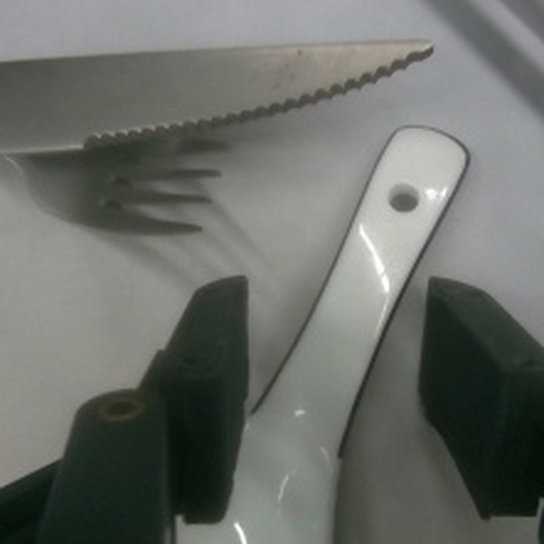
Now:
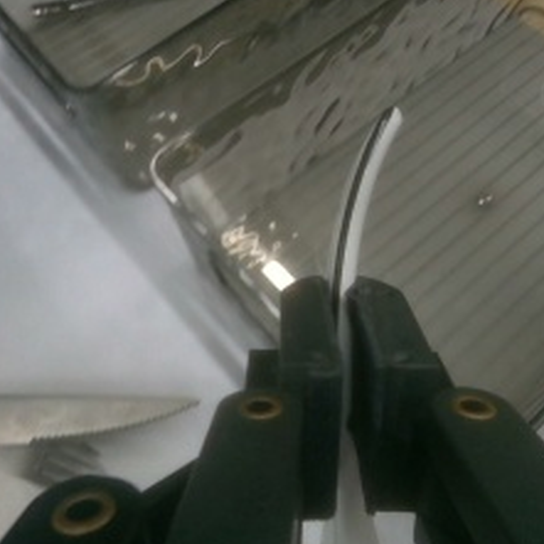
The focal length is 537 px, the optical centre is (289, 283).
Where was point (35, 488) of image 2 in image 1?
[106, 244]
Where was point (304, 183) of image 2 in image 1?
out of view
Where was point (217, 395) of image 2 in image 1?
[442, 71]
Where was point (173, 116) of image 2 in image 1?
out of view
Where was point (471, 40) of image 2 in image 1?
out of view
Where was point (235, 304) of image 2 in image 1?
out of view
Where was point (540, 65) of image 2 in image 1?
out of view
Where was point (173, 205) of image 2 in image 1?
out of view
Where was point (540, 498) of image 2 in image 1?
on the gripper
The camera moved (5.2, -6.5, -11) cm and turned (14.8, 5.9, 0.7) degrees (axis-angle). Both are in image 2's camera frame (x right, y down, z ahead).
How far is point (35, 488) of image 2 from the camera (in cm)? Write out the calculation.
In image 1: (106, 244)
Lens distortion: small
Without the rotation = (106, 244) rotated by (-14.8, -5.9, -0.7) degrees = (38, 388)
Disparity in y = 388 - 488 = -100 px
Pixels from centre = 388 - 283 = 105 px
Depth = (focal length × move down - pixels from centre × move ahead) / disparity = (537 × (-6.5) - 105 × (-11)) / (-100) = (-3490.5 - (-1155)) / (-100) = -2335.5 / (-100) = 23.4 cm
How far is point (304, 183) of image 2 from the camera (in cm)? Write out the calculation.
In image 1: out of view, so can't triangulate
Depth by eye ≈ 27.6 cm
